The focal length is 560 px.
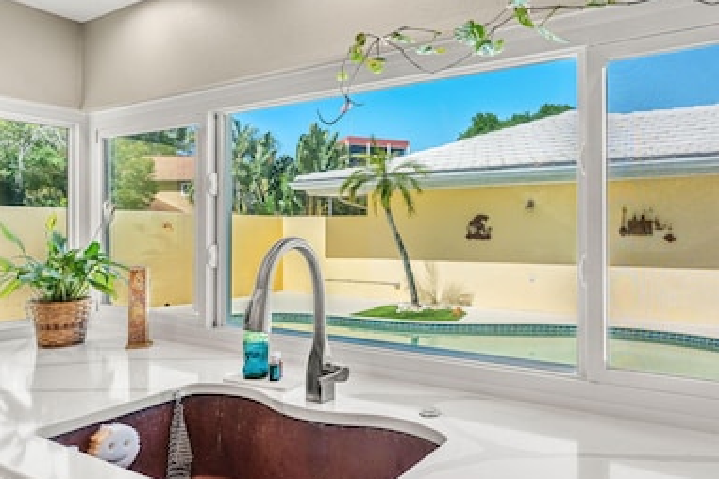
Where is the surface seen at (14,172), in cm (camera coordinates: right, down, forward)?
(-136, -26, 241)

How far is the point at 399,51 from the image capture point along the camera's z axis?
1.59 metres

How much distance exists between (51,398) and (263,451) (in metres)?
0.54

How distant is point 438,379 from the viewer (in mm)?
1516

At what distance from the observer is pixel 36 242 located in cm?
247

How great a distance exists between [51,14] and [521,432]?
2.37 m

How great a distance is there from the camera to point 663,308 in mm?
1248

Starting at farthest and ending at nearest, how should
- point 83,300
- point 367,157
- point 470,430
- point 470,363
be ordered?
point 83,300, point 367,157, point 470,363, point 470,430

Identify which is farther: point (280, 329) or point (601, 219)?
point (280, 329)

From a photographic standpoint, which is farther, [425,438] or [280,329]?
[280,329]

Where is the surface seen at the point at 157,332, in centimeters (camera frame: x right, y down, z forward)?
(-76, 36, 227)

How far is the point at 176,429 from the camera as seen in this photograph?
157cm

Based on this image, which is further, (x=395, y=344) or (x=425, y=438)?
(x=395, y=344)

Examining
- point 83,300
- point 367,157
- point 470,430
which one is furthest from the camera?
point 83,300

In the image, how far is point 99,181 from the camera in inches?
101

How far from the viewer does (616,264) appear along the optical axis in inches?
51.3

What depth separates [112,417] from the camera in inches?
55.6

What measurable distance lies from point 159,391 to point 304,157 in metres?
0.85

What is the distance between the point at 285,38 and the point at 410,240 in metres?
0.73

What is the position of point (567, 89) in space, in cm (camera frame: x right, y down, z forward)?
(53, -38, 137)

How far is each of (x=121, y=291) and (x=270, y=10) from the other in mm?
1374

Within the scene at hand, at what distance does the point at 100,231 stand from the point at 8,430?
1425 mm

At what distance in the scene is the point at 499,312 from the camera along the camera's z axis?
1.53 metres
